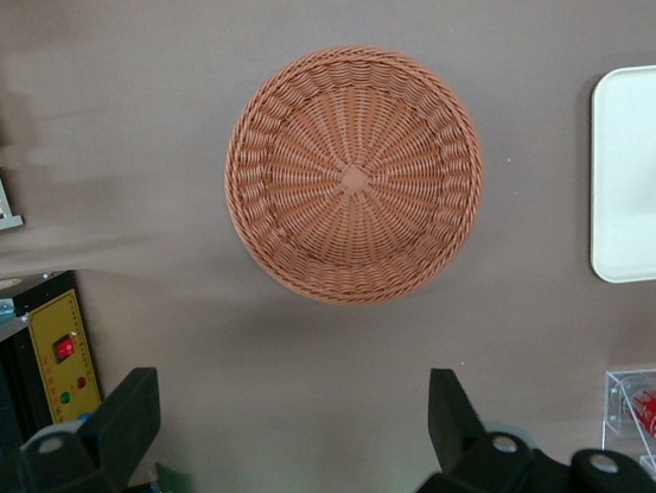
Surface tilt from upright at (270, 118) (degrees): 36 deg
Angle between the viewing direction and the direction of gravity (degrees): 12 deg
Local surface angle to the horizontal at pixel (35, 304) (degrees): 90 deg
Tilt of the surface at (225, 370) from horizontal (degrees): 0 deg
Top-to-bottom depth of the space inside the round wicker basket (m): 0.044m
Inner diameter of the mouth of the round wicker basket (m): 0.274m
